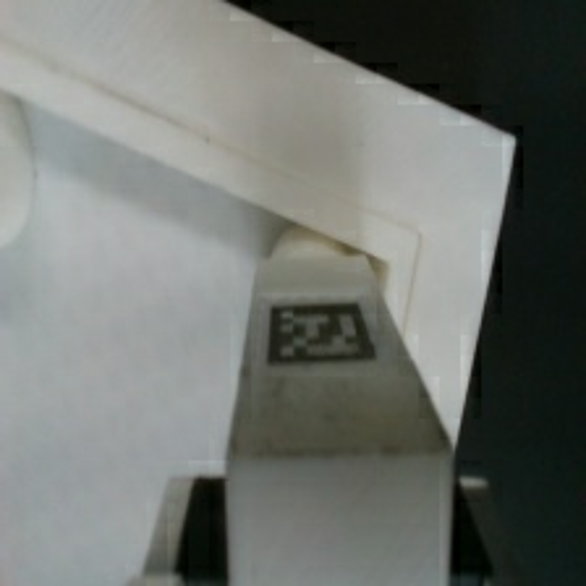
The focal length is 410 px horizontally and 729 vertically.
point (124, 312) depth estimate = 14.7 centimeters
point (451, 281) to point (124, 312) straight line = 10.9 centimeters
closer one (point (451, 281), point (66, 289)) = point (451, 281)
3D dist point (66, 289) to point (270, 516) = 11.8 centimeters
